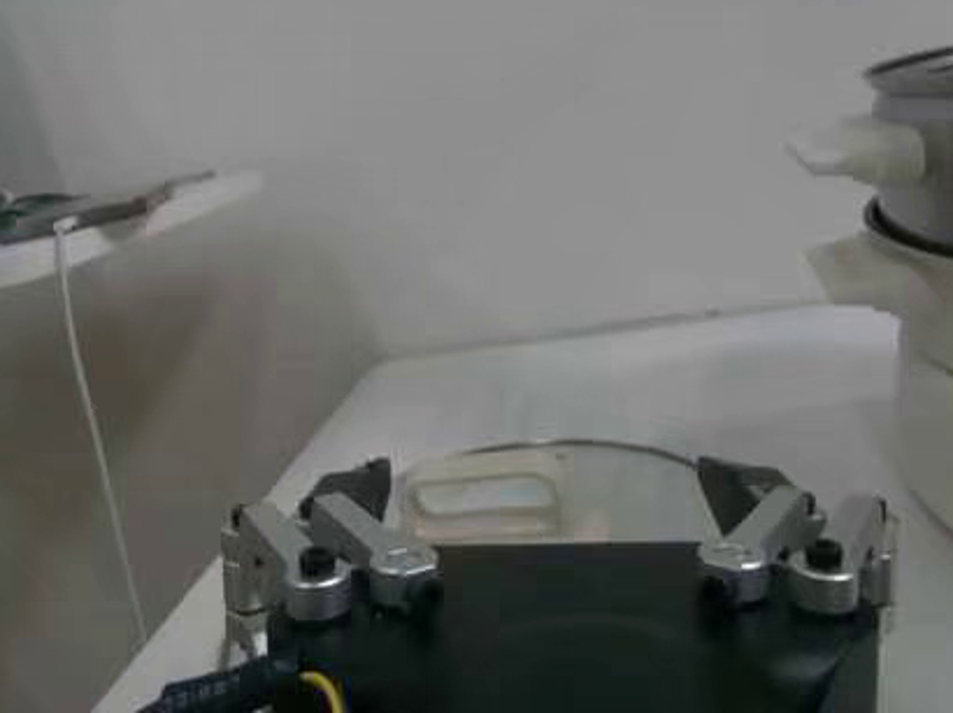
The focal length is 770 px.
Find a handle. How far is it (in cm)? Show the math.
Position in the image: (868, 149)
Endpoints: (807, 138), (923, 159)
Apparent size = √((923 - 807)² + (159 - 138)²) = 118 px
True size ≈ 5.1 cm
Distance from the camera = focal length · true size / apparent size = 770 · 5.1 / 118 = 33.3 cm
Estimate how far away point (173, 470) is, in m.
0.863
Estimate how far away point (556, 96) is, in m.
0.687
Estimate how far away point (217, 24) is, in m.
0.711
